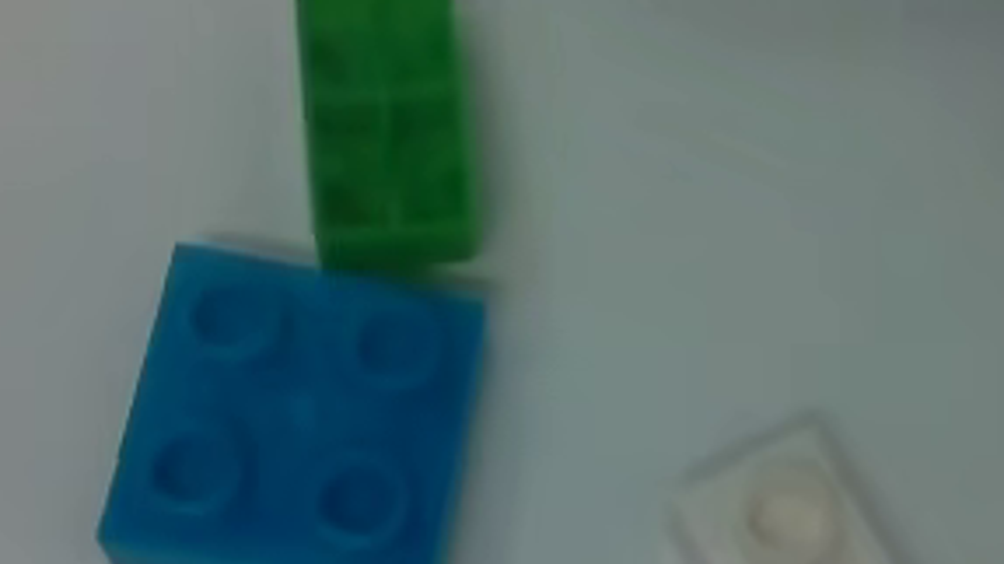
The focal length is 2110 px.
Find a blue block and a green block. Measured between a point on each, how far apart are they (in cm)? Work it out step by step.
Blue block: pixel (295, 429), depth ≈ 19.5 cm
Green block: pixel (383, 50), depth ≈ 20.8 cm
Difference across the image ≈ 3.8 cm
Depth difference = 20.8 − 19.5 = 1.3 cm
Distance = √(difference across the image² + depth difference²) = √(3.8² + 1.3²) = 4.0 cm
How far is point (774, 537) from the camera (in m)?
0.198
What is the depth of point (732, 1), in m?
0.224
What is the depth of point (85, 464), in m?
0.203
